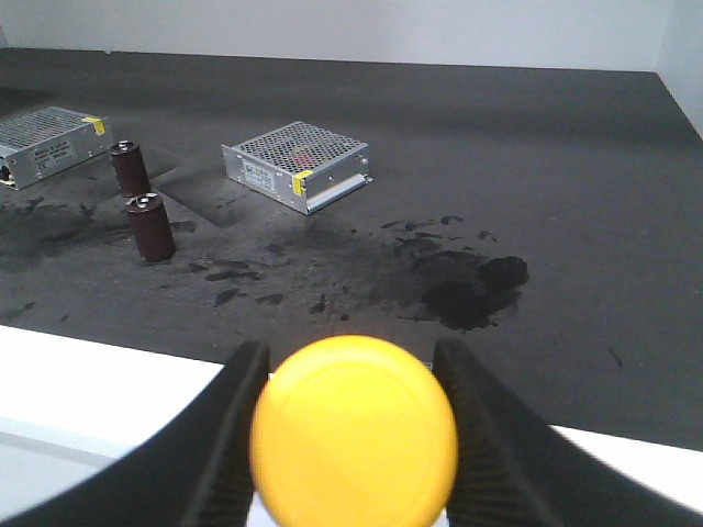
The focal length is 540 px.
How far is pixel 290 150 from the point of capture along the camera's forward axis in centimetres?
55.5

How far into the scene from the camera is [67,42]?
1.105m

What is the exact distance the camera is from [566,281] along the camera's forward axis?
0.427m

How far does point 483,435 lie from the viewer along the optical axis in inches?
3.26

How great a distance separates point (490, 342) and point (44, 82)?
2.897ft

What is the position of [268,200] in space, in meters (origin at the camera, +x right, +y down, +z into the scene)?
(-0.083, -0.045, 0.549)

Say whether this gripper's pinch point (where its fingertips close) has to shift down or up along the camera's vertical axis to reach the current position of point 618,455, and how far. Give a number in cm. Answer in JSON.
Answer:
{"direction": "down", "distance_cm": 7.2}

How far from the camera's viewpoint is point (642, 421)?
1.043ft

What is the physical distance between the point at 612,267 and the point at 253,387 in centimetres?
41.2

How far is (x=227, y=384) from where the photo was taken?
95mm

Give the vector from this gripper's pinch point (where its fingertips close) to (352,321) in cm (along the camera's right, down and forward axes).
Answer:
(0.1, 2.5, 27.5)

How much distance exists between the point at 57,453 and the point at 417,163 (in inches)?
17.29

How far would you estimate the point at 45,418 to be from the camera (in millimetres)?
305

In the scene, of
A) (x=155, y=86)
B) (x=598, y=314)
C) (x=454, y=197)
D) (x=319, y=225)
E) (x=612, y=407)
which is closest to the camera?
(x=612, y=407)

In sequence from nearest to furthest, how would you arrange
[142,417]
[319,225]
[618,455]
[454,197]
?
[618,455], [142,417], [319,225], [454,197]

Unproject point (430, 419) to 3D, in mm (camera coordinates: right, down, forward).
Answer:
(14, 30, 94)

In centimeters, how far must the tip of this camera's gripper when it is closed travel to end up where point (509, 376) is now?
25.5

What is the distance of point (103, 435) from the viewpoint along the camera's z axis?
294 millimetres

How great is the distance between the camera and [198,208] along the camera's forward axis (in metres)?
0.539

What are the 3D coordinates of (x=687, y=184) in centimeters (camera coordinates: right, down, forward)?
(33.7, -6.1, 55.3)

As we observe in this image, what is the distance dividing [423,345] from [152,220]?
0.240 m

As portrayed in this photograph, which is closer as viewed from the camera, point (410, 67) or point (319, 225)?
point (319, 225)

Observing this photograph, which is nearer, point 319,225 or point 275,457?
point 275,457

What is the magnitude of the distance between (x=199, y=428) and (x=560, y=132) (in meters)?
0.678

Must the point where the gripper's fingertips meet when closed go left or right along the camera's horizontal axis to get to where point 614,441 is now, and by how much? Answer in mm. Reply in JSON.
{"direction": "right", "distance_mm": 130}

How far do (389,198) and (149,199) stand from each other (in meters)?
0.224

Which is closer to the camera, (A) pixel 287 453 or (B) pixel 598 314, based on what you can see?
(A) pixel 287 453
